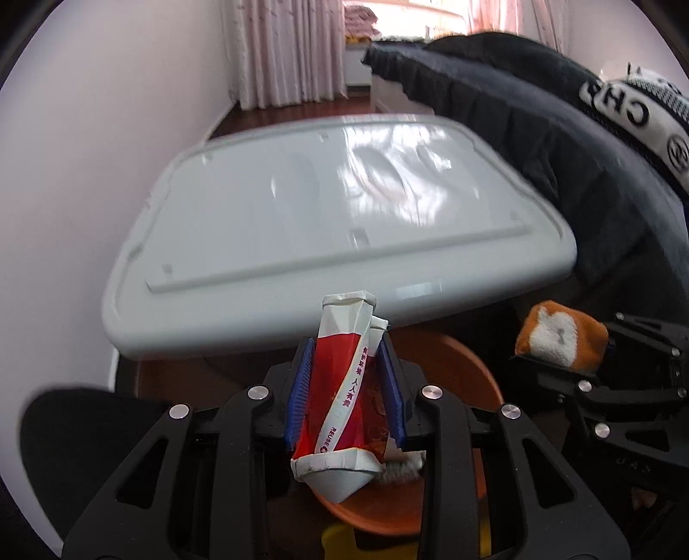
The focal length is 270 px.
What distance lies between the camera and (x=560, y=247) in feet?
0.89

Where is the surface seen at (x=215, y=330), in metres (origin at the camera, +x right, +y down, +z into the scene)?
(-0.116, 0.044, 0.211)

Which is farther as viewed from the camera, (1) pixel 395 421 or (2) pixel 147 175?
(2) pixel 147 175

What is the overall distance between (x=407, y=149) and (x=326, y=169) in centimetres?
15.6

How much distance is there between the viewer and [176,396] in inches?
20.35

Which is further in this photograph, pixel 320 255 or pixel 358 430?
pixel 320 255

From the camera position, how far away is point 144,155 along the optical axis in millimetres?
620

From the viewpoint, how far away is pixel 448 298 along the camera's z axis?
0.769ft

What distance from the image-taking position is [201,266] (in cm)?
26.1

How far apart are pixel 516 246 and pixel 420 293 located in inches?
6.08

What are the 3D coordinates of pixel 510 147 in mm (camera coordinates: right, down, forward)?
(315, -256, 394)

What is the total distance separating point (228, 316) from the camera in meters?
0.22

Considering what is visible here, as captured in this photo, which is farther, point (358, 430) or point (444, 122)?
point (444, 122)

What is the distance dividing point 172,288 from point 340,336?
0.768 feet

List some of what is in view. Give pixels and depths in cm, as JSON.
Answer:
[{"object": "pale grey table", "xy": [327, 224], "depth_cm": 29.6}, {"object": "crushed red-and-white paper cup", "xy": [340, 388], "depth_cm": 9.0}]

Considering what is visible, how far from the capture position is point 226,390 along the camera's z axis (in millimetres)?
536

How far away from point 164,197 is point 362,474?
459 millimetres

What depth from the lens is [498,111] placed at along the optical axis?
388mm
